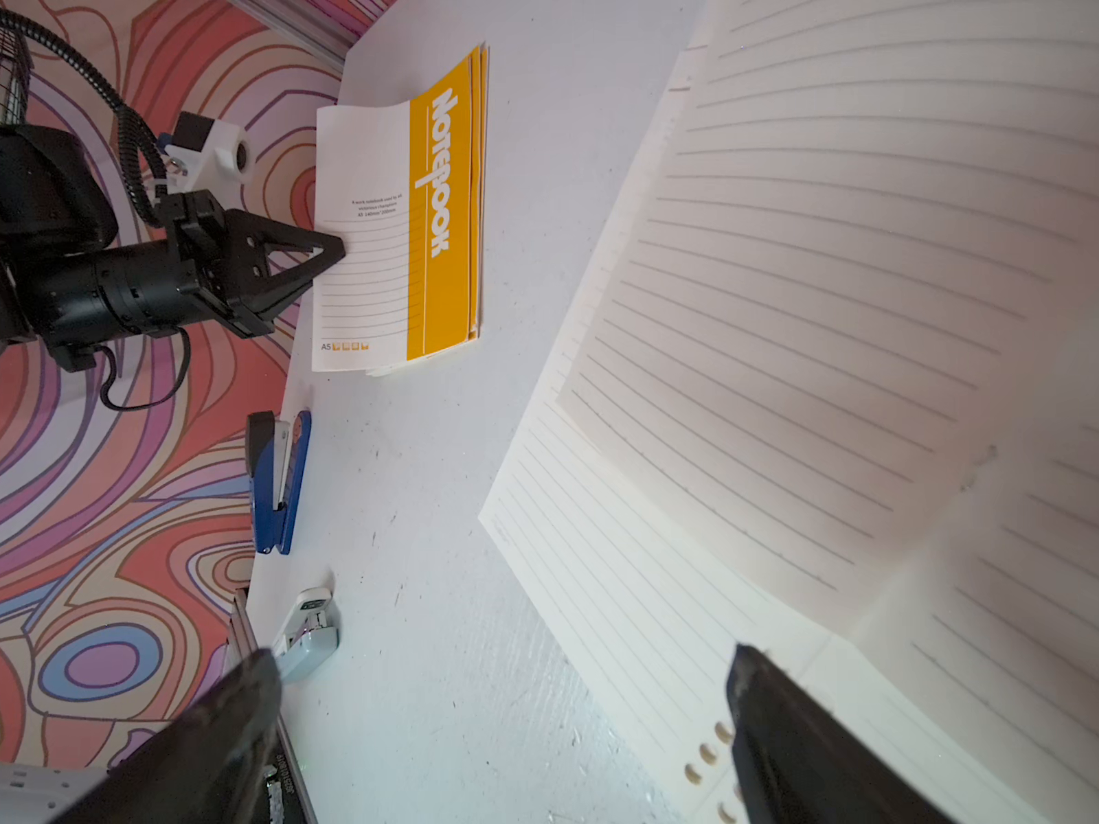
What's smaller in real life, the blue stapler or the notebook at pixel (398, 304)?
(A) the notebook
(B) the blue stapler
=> B
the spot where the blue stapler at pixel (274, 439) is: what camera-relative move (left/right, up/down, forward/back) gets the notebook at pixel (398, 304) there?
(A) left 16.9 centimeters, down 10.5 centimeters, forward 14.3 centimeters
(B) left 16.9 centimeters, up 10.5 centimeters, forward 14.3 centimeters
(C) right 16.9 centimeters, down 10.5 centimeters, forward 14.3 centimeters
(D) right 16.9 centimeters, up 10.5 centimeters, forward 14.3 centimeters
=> A
